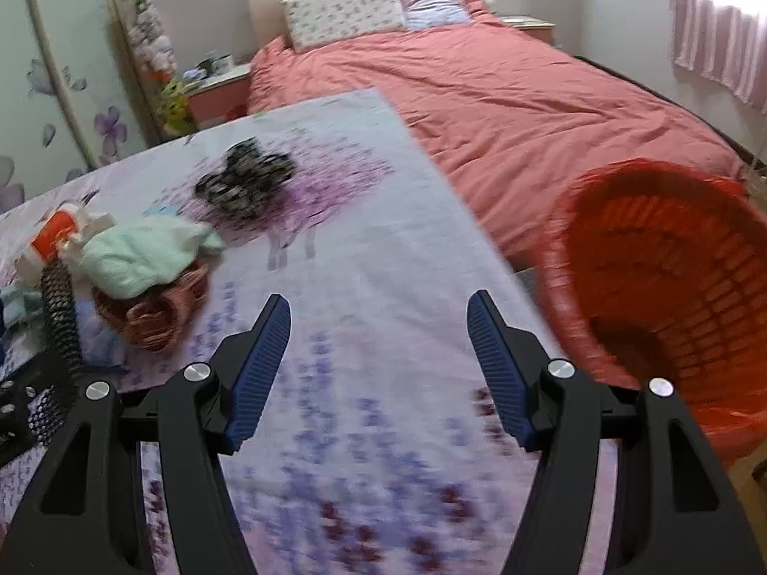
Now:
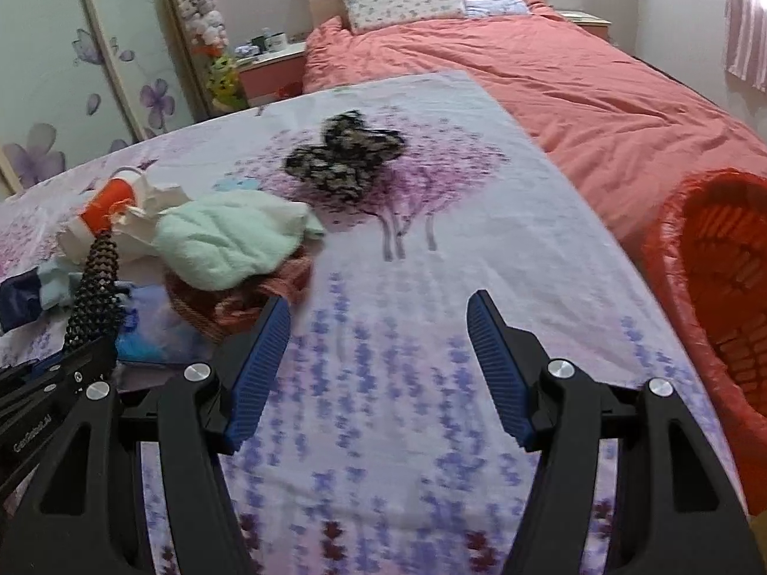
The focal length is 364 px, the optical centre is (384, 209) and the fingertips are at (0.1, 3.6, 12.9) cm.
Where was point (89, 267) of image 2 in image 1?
[44, 288]
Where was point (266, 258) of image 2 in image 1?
[167, 271]
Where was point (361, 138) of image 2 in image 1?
[252, 164]
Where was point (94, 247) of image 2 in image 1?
[47, 271]
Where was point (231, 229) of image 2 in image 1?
[140, 248]
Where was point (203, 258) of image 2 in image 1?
[115, 273]
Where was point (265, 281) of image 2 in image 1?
[167, 289]
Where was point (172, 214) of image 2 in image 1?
[97, 238]
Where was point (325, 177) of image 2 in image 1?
[221, 201]
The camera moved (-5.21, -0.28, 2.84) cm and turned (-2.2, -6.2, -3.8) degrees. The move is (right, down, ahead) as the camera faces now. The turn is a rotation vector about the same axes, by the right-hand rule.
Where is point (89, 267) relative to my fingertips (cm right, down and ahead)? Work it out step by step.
Match in image 1: (44, 288)
Lens distortion: too large to triangulate
Estimated depth ≈ 15.7 cm
Right of the camera ≈ -17.1 cm
Down from the camera ≈ 3.4 cm
From the fingertips = (right, down, depth) − fingertips = (-17.1, 3.4, 15.7) − (0.1, 3.6, 12.9) = (-17.2, -0.2, 2.8) cm
Between the fingers? no
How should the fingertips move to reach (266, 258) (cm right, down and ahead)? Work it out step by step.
Match in image 1: (167, 271)
Lens distortion: too large to triangulate
Estimated depth ≈ 17.1 cm
Right of the camera ≈ -5.8 cm
Down from the camera ≈ 2.4 cm
From the fingertips = (right, down, depth) − fingertips = (-5.8, 2.4, 17.1) − (0.1, 3.6, 12.9) = (-5.9, -1.2, 4.2) cm
Between the fingers? no
